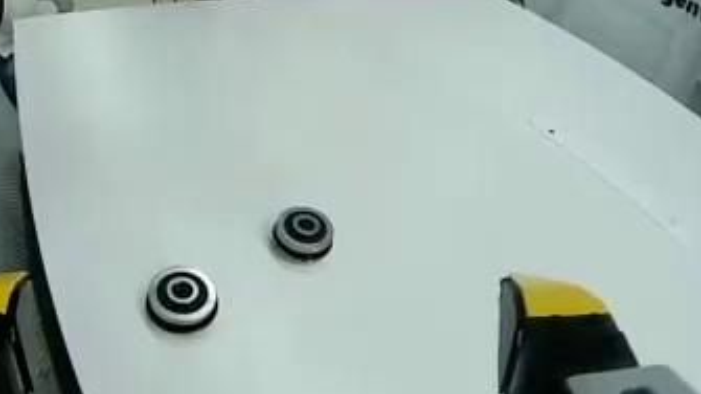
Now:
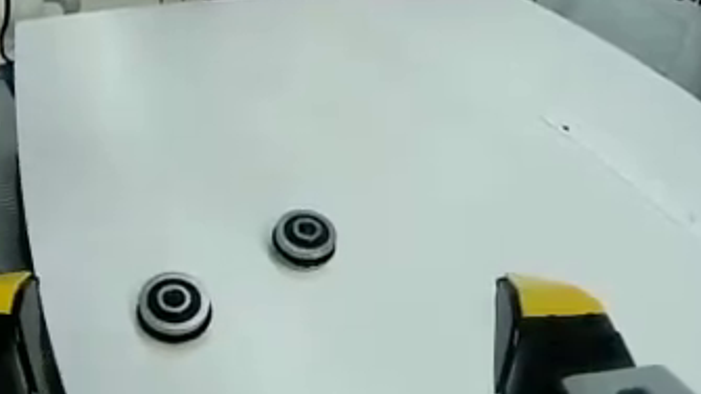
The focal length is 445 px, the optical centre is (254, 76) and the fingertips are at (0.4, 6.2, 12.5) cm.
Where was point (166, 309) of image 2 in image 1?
[174, 300]
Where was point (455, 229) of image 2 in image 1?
[447, 228]
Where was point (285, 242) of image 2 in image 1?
[286, 236]
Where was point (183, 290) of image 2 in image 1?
[190, 282]
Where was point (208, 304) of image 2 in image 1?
[214, 297]
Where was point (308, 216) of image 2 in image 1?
[307, 213]
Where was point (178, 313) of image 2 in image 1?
[186, 304]
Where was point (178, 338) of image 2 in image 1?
[186, 328]
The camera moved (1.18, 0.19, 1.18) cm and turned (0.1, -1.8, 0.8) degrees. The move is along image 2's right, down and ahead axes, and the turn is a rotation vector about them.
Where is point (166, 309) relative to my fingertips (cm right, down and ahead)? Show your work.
In image 1: (174, 300)
Lens distortion: too large to triangulate
Depth ≈ 21.8 cm
Right of the camera ≈ -4.9 cm
Down from the camera ≈ 12.8 cm
Offset = (right, down, depth) − fingertips = (-4.9, 12.8, 21.8) − (0.4, 6.2, 12.5) = (-5.3, 6.6, 9.3) cm
Between the fingers? no
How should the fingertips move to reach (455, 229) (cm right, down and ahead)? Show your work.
In image 1: (447, 228)
Lens distortion: too large to triangulate
Depth ≈ 31.5 cm
Right of the camera ≈ 16.0 cm
Down from the camera ≈ 12.2 cm
Offset = (right, down, depth) − fingertips = (16.0, 12.2, 31.5) − (0.4, 6.2, 12.5) = (15.6, 6.0, 19.0) cm
Between the fingers? no
